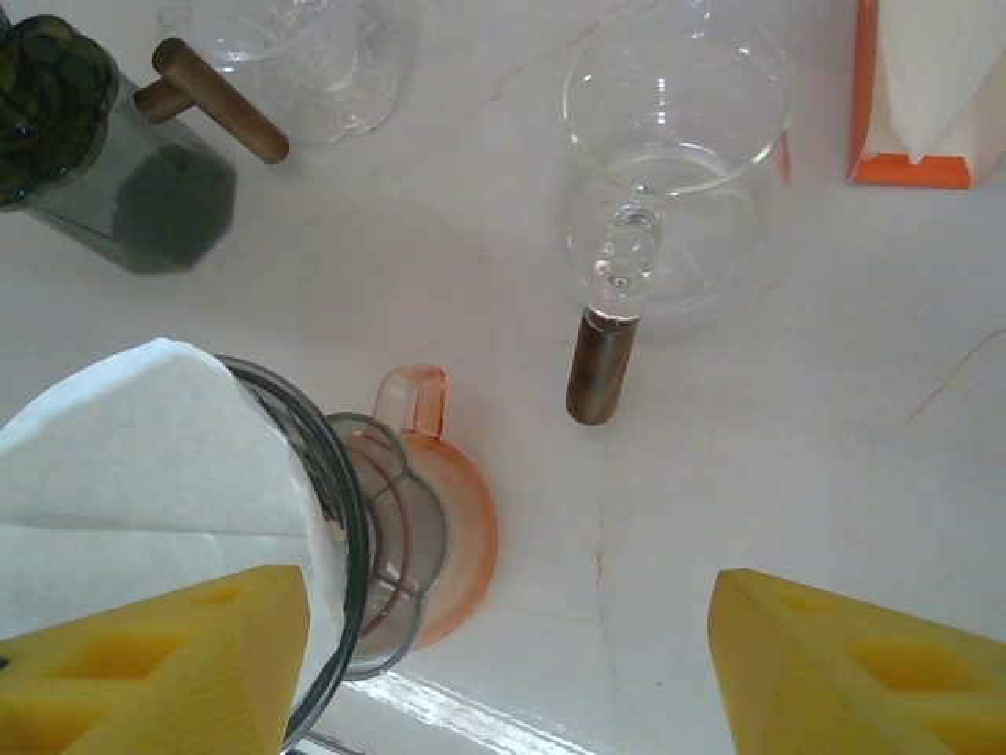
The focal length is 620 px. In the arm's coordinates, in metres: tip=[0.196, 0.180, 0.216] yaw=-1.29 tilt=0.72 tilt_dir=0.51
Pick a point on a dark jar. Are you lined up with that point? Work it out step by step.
Dark jar: at (95, 158)
Spot straight below the gripper: (592, 545)
Error right in the picture ≈ -0.213 m
Error up in the picture ≈ 0.171 m
Picture right, in the arm's axes = (cos(yaw), sin(yaw)) = (cos(-1.29), sin(-1.29)) = (0.277, -0.961)
Picture up, in the arm's axes = (-sin(yaw), cos(yaw)) = (0.961, 0.277)
Move = error right × picture right + error up × picture up = -0.213 × (0.277, -0.961) + 0.171 × (0.961, 0.277) = (0.105, 0.252) m
Goal = tip + move = (0.196, 0.180) + (0.105, 0.252) = (0.301, 0.432) m
Length of the move = √(0.105² + 0.252²) = 0.273 m
Lined up (within 0.02 m)? 0.273 ≥ 0.02, so no
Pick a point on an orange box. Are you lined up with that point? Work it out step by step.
Orange box: at (928, 95)
Spot straight below the gripper: (592, 545)
Error right in the picture ≈ 0.148 m
Error up in the picture ≈ 0.184 m
Picture right, in the arm's axes = (cos(yaw), sin(yaw)) = (cos(-1.29), sin(-1.29)) = (0.277, -0.961)
Picture up, in the arm's axes = (-sin(yaw), cos(yaw)) = (0.961, 0.277)
Move = error right × picture right + error up × picture up = 0.148 × (0.277, -0.961) + 0.184 × (0.961, 0.277) = (0.218, -0.091) m
Goal = tip + move = (0.196, 0.180) + (0.218, -0.091) = (0.414, 0.089) m
Length of the move = √(0.218² + (-0.091)²) = 0.236 m
Lined up (within 0.02 m)? 0.236 ≥ 0.02, so no
